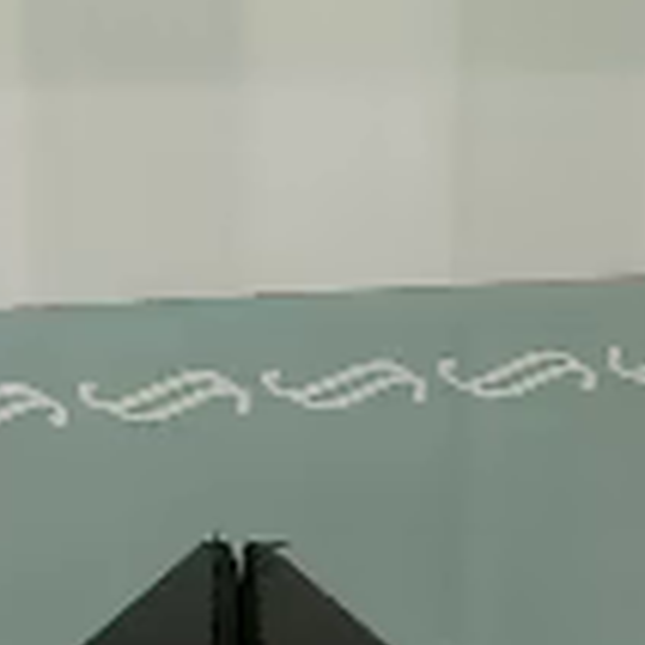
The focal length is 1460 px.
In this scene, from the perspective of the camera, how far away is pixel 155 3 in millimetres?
257

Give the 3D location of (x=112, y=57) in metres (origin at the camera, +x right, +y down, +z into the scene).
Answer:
(-0.037, -0.047, 0.257)

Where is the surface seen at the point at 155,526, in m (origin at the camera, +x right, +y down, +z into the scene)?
(-0.032, 0.039, 0.276)

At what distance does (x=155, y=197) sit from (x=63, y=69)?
2.8cm

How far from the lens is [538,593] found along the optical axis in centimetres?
29.9

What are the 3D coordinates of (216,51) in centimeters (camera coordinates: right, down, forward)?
(-1.9, -4.8, 26.1)

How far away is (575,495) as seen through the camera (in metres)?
0.296

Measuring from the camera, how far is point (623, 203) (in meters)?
0.286

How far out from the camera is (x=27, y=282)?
26.1 centimetres

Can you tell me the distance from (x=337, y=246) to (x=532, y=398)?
0.167 feet

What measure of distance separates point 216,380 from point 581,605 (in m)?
0.092

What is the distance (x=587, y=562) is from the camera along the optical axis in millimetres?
300

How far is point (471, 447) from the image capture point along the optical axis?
0.947ft

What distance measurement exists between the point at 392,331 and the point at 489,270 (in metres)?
0.022

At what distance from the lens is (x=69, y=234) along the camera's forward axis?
0.261 metres

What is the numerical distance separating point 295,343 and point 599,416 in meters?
0.065

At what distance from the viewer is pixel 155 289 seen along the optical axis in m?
0.267

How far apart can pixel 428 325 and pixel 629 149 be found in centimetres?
5.1
